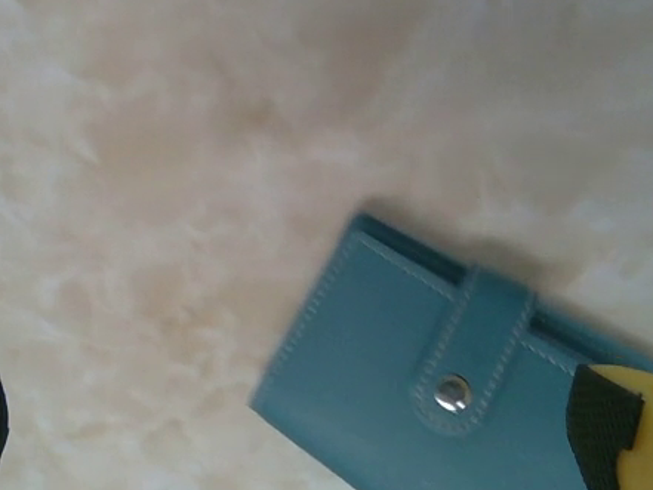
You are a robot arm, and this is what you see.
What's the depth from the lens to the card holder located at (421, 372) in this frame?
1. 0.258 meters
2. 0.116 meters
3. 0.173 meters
3.
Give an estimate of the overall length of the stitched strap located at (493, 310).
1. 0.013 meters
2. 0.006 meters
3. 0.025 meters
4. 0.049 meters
4.
